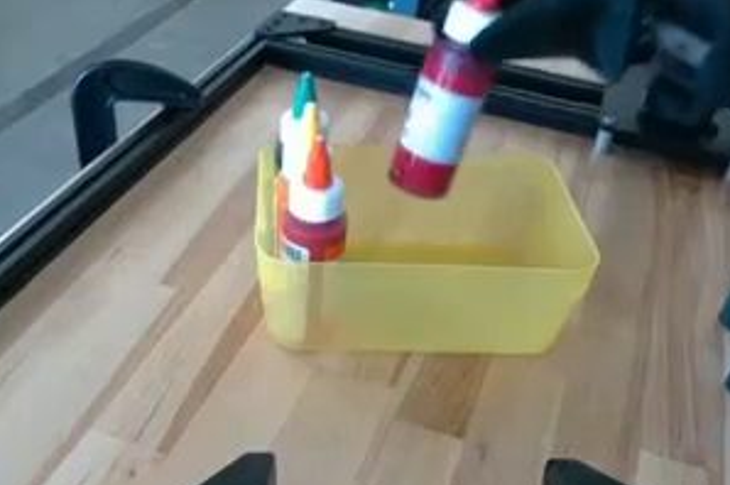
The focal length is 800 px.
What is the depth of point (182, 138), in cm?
62.5
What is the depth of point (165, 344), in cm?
45.4
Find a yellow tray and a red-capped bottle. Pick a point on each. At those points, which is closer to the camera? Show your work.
Yellow tray: pixel (461, 275), depth ≈ 42.1 cm
Red-capped bottle: pixel (456, 79), depth ≈ 37.8 cm
Comparison: 37.8 < 42.1
Closer to the camera: red-capped bottle
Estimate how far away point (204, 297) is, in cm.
48.7
